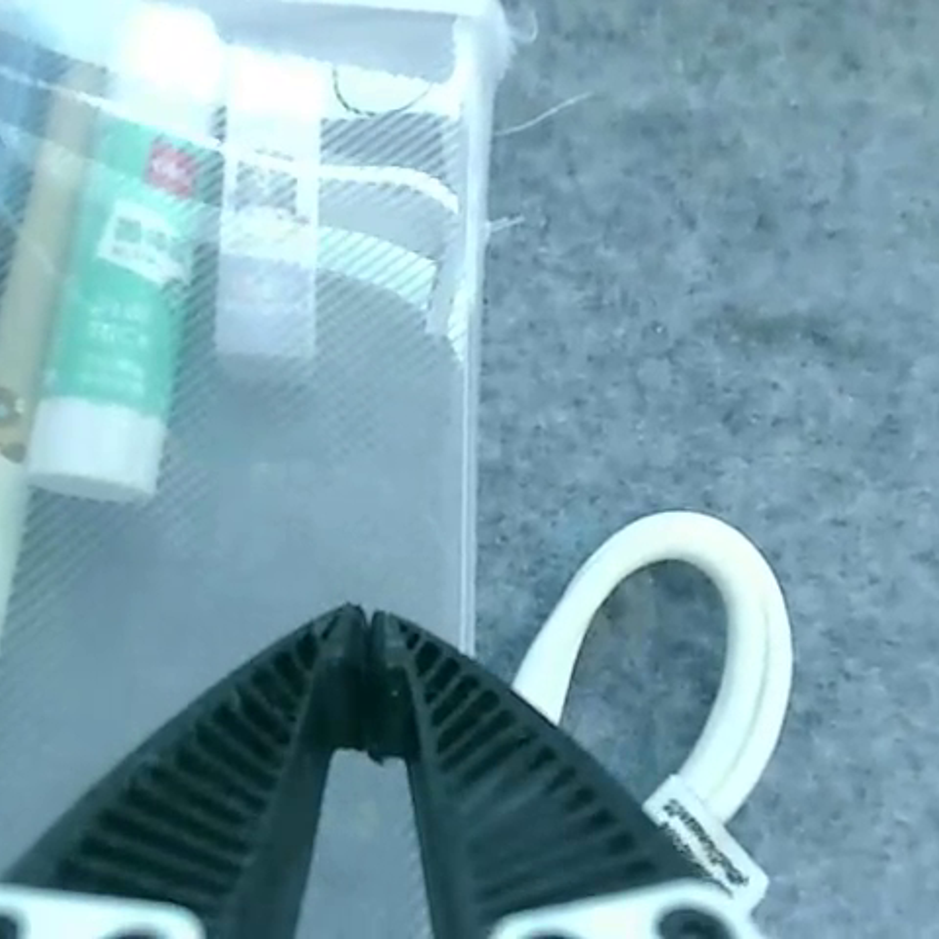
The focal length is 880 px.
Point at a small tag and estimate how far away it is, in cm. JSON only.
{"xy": [705, 836], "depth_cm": 14.4}
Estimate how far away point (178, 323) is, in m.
0.14
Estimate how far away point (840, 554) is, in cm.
16.0
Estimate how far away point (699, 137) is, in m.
0.17
